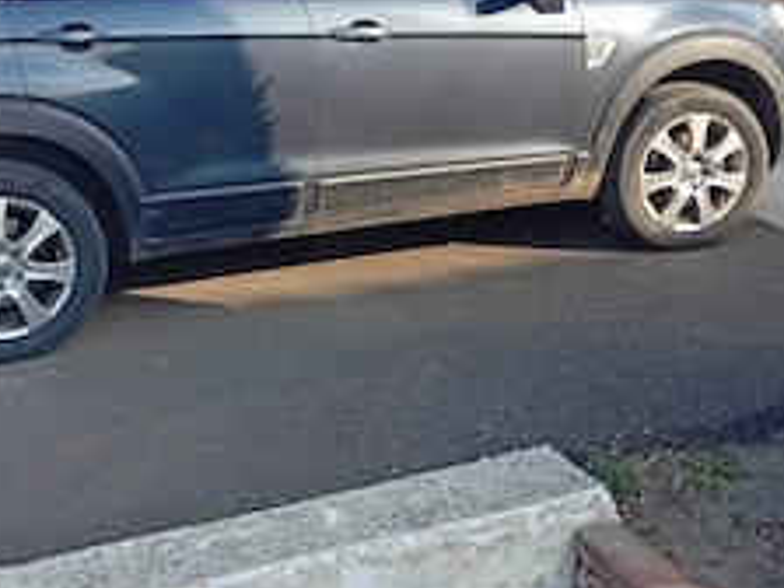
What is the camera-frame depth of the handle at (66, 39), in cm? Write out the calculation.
Edges: (35, 37), (98, 37)
Physical size across the view: about 20.5 cm
Size in the image = 98 - 35 = 63 px
Focal length: about 1090 px
Depth = focal length * physical size / size in the image = 1090 * 20.5 / 63 = 354.7 cm
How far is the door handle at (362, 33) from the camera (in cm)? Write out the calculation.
Edges: (329, 32), (388, 32)
Physical size across the view: about 20.7 cm
Size in the image = 388 - 329 = 59 px
Depth = focal length * physical size / size in the image = 1090 * 20.7 / 59 = 382.4 cm
